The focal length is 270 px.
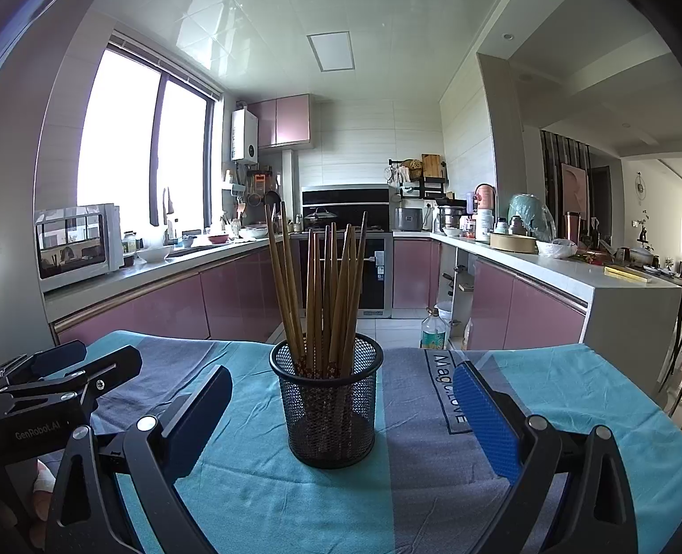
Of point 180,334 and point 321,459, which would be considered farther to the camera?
point 180,334

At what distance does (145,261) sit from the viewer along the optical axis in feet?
3.318

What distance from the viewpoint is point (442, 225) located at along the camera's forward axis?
2058 millimetres

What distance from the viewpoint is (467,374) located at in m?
0.095

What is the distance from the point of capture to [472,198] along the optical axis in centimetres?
176.4

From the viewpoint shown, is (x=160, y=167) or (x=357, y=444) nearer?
(x=357, y=444)

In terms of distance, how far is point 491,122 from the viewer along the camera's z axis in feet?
4.637

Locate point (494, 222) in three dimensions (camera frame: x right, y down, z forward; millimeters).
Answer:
(1001, -370, 1561)

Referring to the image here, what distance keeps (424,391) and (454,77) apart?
272.5cm

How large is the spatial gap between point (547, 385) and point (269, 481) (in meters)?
0.344

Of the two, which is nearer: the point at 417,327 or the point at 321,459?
the point at 321,459

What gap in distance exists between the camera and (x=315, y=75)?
2.009 metres

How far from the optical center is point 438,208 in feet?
7.285

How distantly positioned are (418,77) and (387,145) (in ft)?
2.804

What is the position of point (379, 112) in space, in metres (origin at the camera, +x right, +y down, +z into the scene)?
(0.425, -1.816, 2.599)

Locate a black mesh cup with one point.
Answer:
[328,401]

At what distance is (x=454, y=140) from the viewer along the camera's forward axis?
2.239 meters

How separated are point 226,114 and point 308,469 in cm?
279.3
